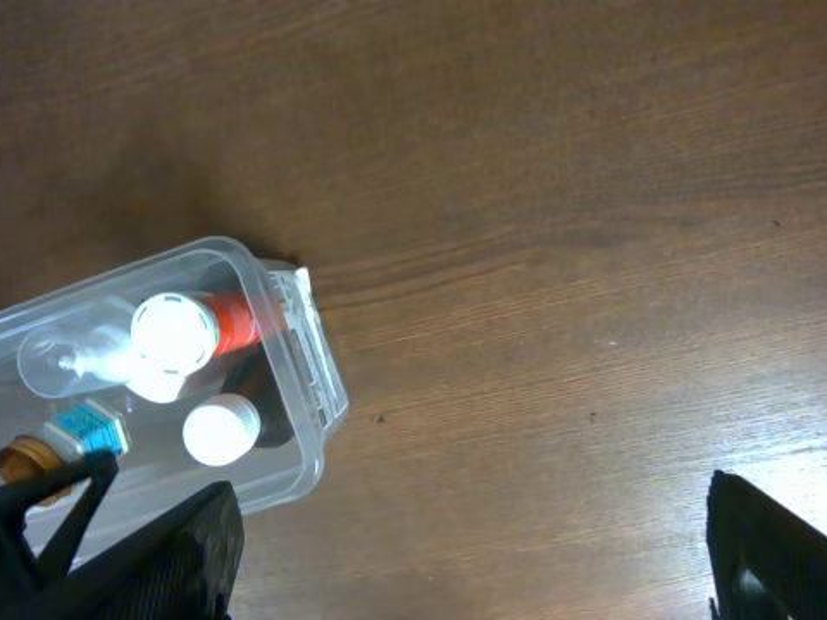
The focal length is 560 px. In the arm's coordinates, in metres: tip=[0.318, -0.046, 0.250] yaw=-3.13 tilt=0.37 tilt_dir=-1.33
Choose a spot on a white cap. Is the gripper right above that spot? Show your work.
White cap: pixel (221, 431)
Going straight down, the gripper lands at: (489, 333)
Offset right in the image ≈ -0.118 m
Offset up in the image ≈ -0.034 m
Image right, in the arm's axes = (cos(yaw), sin(yaw)) = (cos(-3.13), sin(-3.13)) = (-1.000, -0.012)
Image up, in the arm's axes = (-sin(yaw), cos(yaw)) = (0.012, -1.000)
Move = offset right × image right + offset up × image up = -0.118 × (-1.000, -0.012) + (-0.034) × (0.012, -1.000) = (0.118, 0.035) m
Target = tip + move = (0.318, -0.046) + (0.118, 0.035) = (0.436, -0.011) m
Length of the move = √(0.118² + 0.035²) = 0.123 m
Lined up (within 0.02 m)? 0.123 ≥ 0.02, so no
